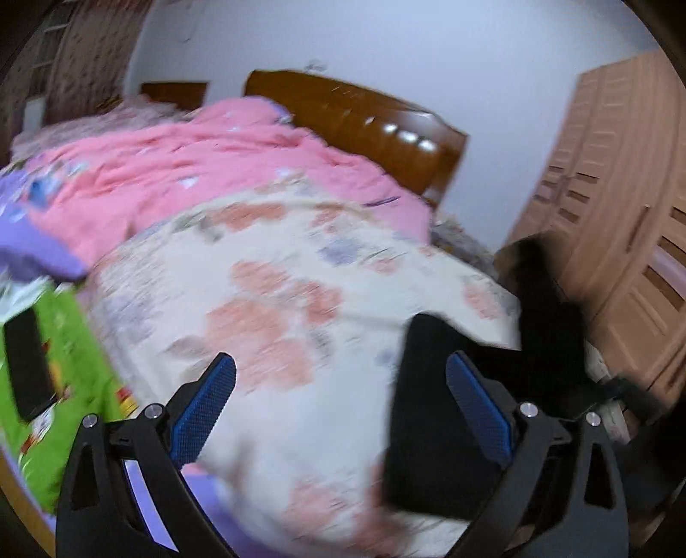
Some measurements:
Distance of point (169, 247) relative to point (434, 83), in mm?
1949 mm.

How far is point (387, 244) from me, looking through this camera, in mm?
544 mm.

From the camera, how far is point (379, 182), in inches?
51.1 in.

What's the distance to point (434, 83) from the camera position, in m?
1.385 m.

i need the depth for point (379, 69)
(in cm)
144.7 cm.

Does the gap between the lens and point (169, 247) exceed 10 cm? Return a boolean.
True

